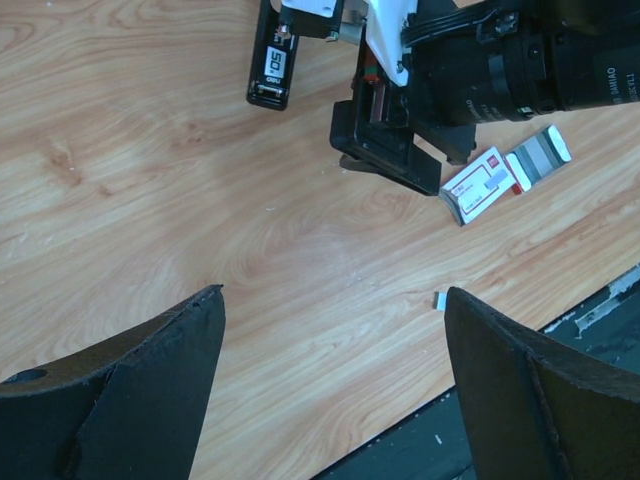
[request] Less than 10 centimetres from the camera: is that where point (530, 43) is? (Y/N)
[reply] N.
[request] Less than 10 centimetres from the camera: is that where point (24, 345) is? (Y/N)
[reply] N.
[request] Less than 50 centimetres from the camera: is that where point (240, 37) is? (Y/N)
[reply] Y.
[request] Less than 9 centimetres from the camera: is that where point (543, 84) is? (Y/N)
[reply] N.
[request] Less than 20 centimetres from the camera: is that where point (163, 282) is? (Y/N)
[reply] N.
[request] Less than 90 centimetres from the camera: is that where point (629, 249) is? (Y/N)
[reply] Y.
